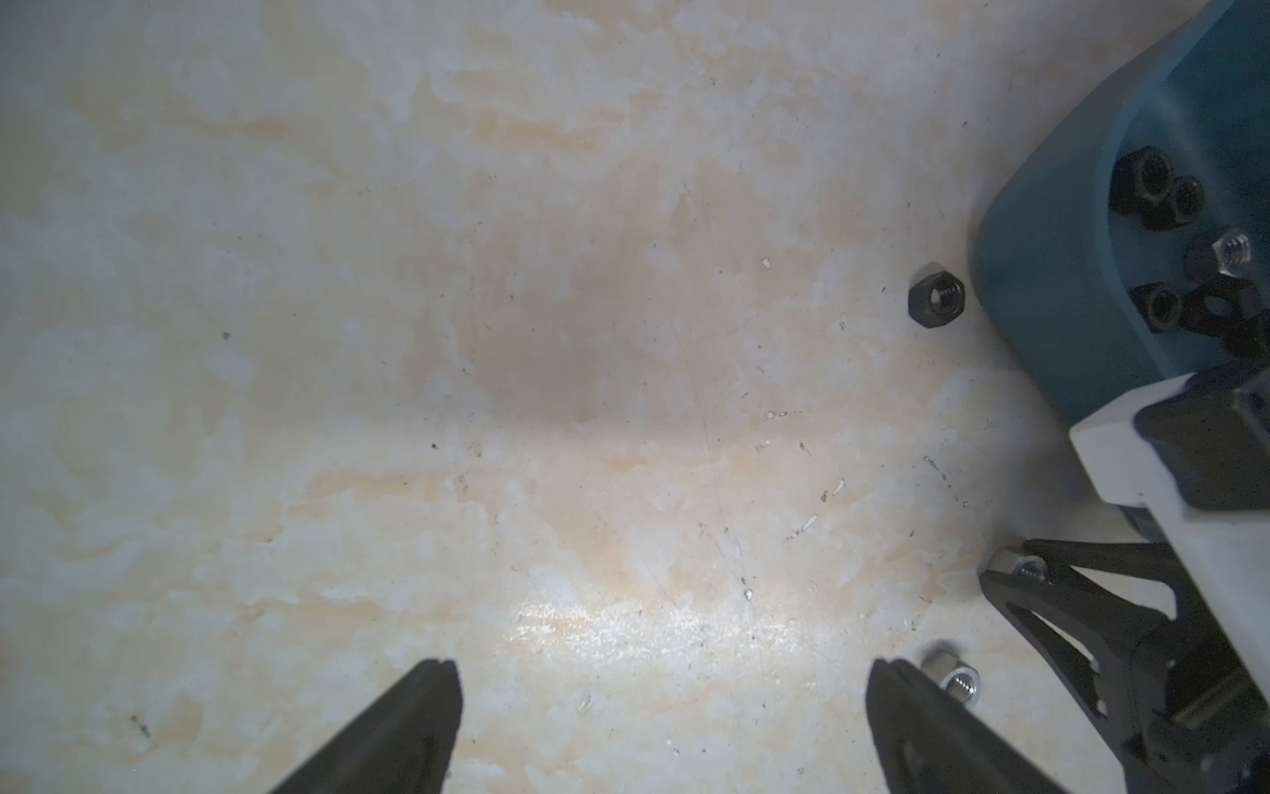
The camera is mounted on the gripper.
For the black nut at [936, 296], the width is 1.0 inches.
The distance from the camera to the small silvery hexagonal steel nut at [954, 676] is 8.4 inches.
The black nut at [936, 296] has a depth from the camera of 8.3 inches.
